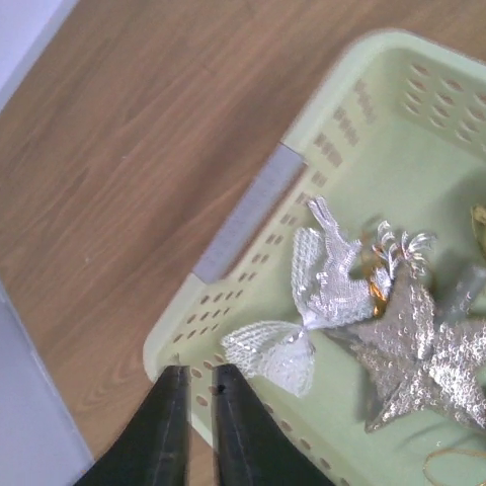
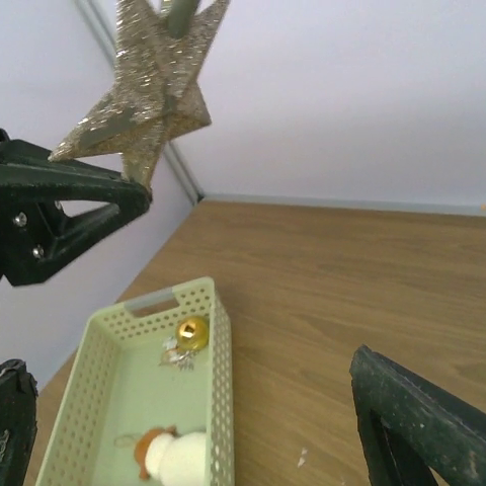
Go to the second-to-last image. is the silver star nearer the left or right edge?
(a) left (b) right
(b) right
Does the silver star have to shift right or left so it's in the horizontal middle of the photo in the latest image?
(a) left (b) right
(b) right
